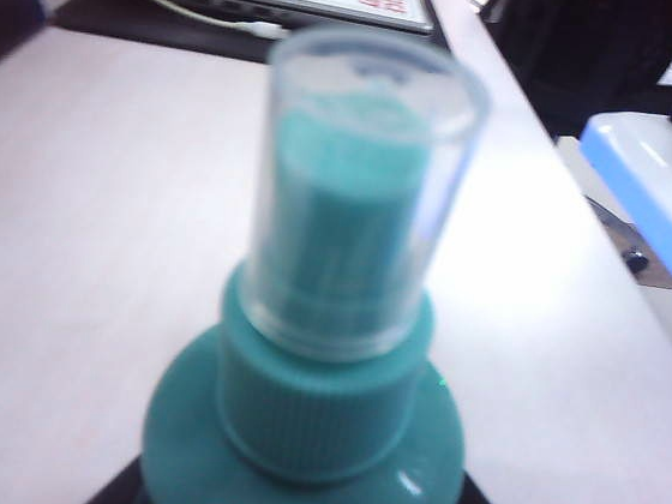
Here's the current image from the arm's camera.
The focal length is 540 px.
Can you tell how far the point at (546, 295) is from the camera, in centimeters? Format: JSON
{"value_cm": 20.8}
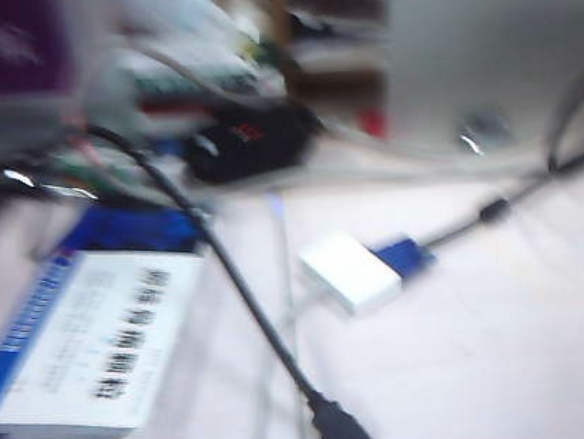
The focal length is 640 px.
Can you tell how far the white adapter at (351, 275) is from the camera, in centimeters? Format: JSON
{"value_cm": 41.9}
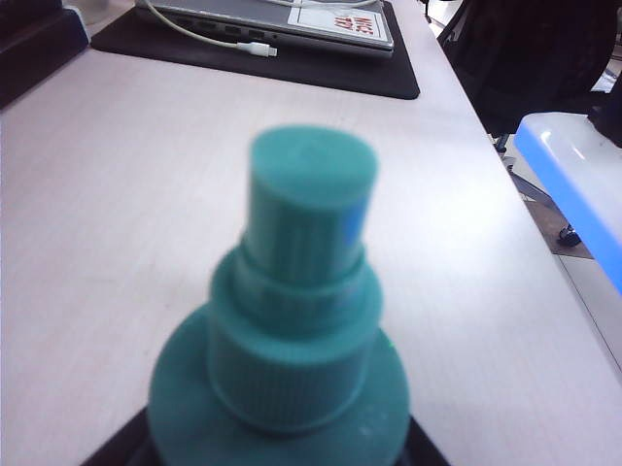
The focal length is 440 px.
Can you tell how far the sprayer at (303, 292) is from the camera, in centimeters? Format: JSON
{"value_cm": 5.8}
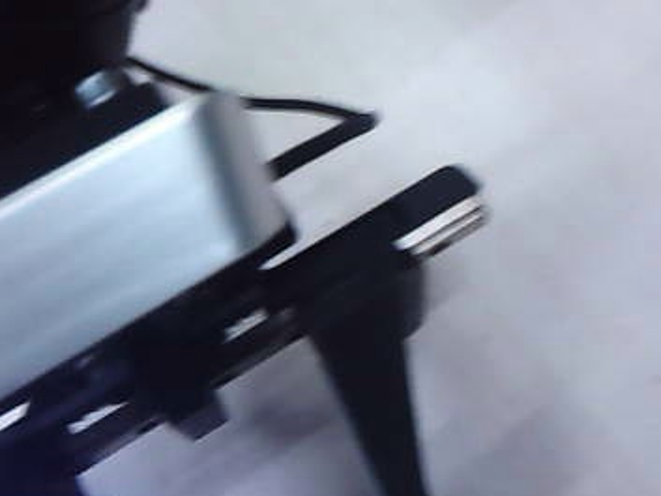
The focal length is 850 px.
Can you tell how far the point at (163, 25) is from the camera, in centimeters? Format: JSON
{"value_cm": 36.8}
